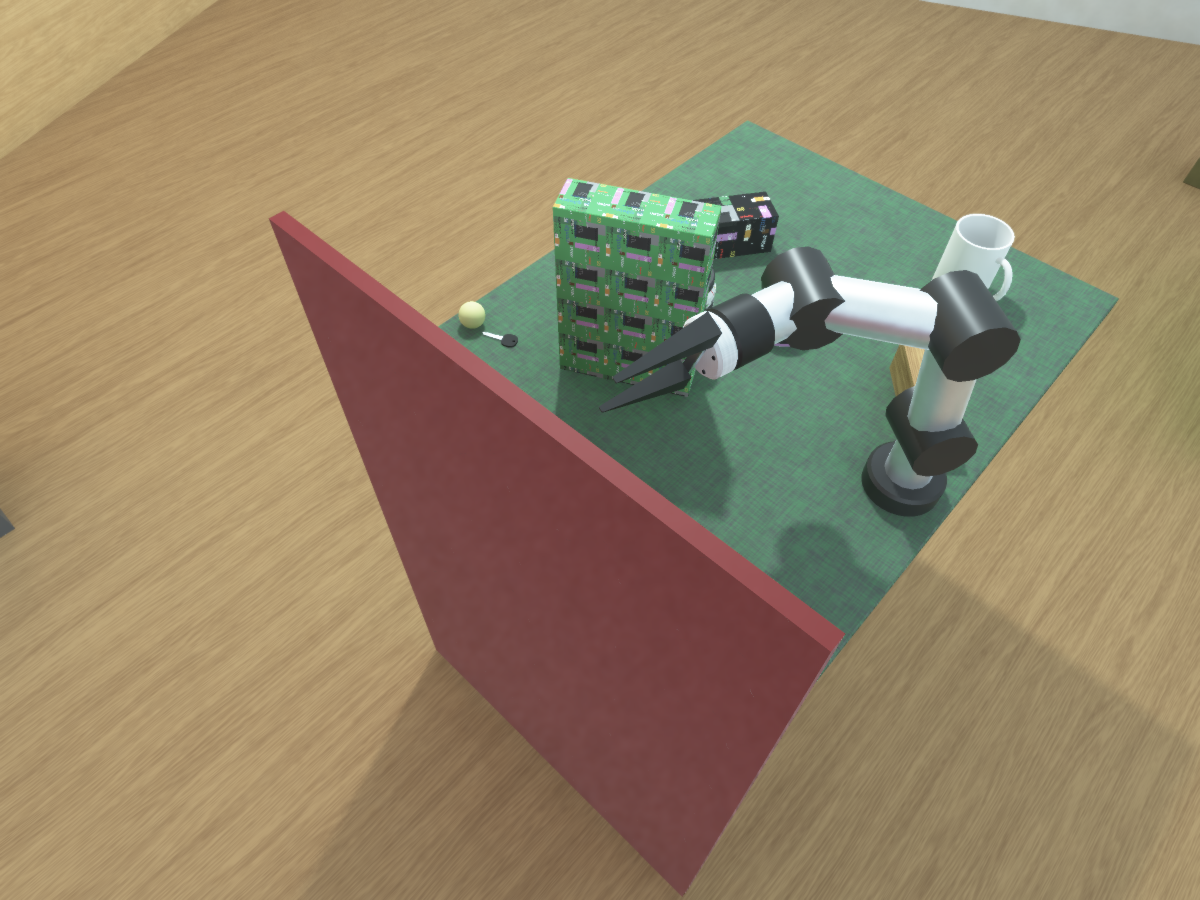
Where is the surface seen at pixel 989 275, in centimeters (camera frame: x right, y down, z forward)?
(58.5, -26.2, 120.5)

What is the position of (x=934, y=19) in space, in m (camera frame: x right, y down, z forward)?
(1.574, -2.026, 3.774)

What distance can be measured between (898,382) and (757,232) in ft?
1.12

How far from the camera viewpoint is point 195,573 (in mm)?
2003

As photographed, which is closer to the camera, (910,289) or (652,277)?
(910,289)

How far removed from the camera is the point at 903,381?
1112 millimetres

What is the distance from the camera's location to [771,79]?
3438 mm

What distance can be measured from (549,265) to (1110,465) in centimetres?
179.8

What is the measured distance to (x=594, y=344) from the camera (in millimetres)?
1105

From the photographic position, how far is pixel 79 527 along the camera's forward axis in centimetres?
208.0

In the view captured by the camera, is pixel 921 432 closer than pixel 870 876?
Yes

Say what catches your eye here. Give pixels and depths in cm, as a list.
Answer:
- box (627, 273): 98.8 cm

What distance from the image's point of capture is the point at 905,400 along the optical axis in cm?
94.7

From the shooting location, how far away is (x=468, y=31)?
366.3cm

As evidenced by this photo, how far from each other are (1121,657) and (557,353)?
1.61 meters

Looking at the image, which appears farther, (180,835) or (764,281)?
(180,835)

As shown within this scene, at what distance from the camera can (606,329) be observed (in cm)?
107.5

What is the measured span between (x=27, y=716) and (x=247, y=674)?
0.47 meters
